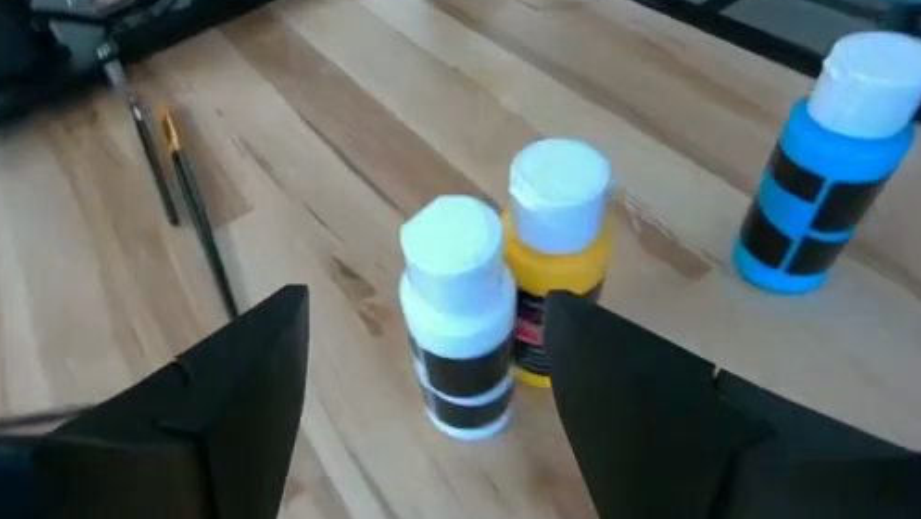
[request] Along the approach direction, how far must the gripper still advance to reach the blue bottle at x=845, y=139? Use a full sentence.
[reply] Along where the gripper points, the separation between its tips and the blue bottle at x=845, y=139 is 8.6 centimetres.
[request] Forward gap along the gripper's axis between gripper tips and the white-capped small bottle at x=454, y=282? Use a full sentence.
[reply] The approach-axis offset between the TCP and the white-capped small bottle at x=454, y=282 is 4.3 centimetres.
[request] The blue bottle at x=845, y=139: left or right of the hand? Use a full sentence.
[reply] Compared with the jaws, the blue bottle at x=845, y=139 is off to the right.
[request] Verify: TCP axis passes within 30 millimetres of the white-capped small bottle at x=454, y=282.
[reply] yes
